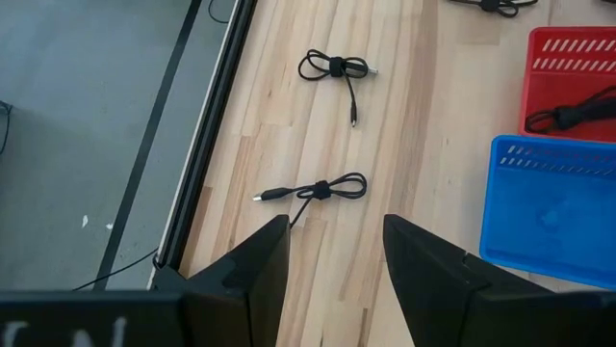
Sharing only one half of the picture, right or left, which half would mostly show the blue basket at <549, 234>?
Right.

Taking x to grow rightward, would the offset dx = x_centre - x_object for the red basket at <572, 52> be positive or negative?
Negative.

